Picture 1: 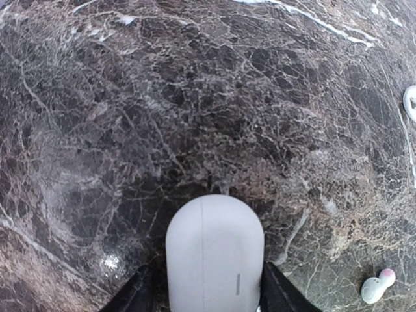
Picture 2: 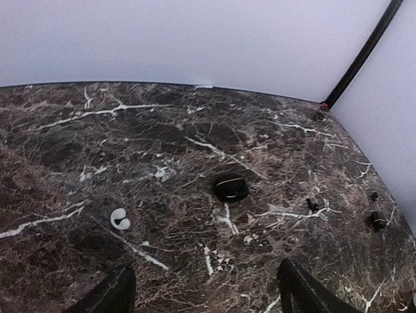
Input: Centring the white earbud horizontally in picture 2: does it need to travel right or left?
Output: right
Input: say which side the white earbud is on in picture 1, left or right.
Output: right
